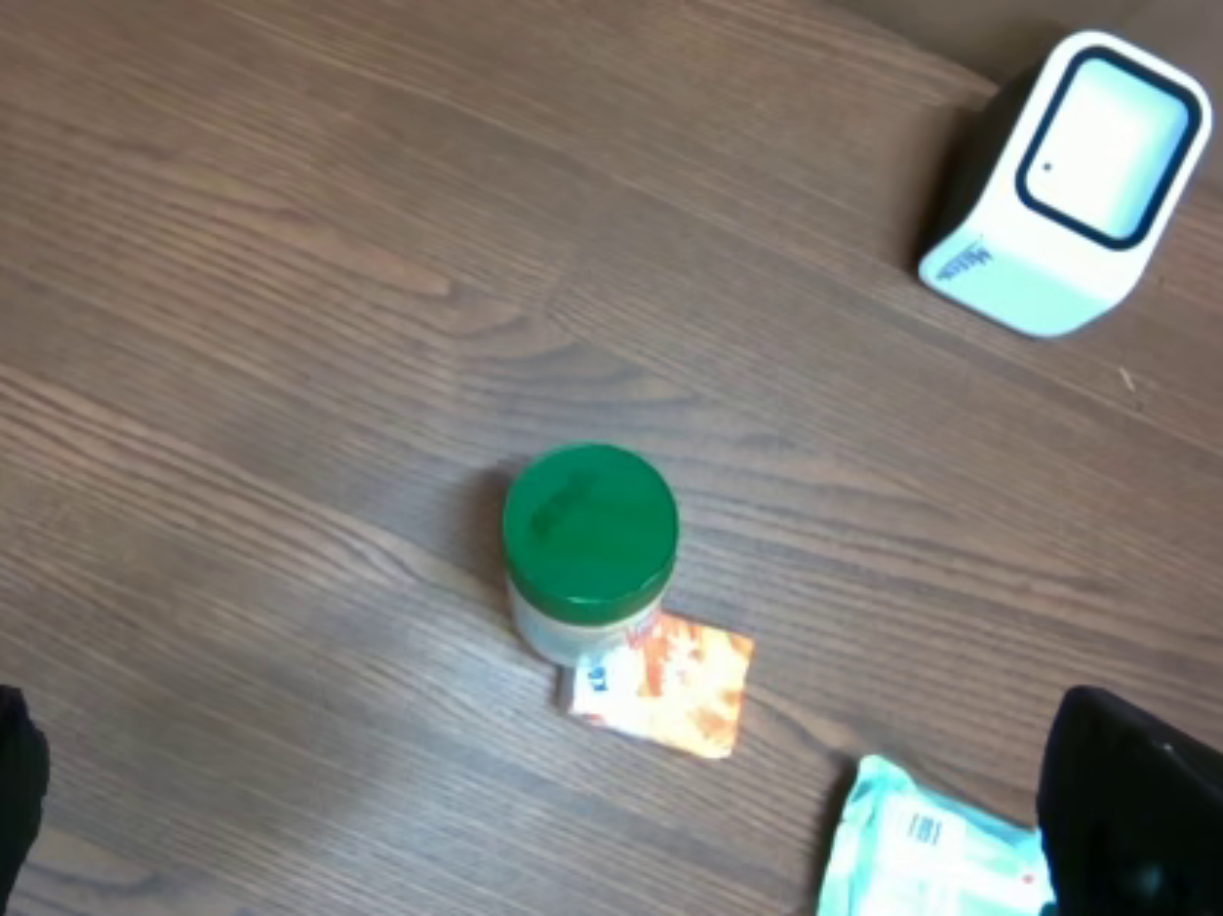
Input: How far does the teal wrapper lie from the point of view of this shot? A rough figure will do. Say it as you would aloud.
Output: forty-three centimetres
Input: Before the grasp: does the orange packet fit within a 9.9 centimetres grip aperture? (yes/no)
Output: yes
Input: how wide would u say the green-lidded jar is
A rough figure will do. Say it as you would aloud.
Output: six centimetres
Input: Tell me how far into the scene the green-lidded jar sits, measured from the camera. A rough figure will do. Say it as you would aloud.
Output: thirty-six centimetres
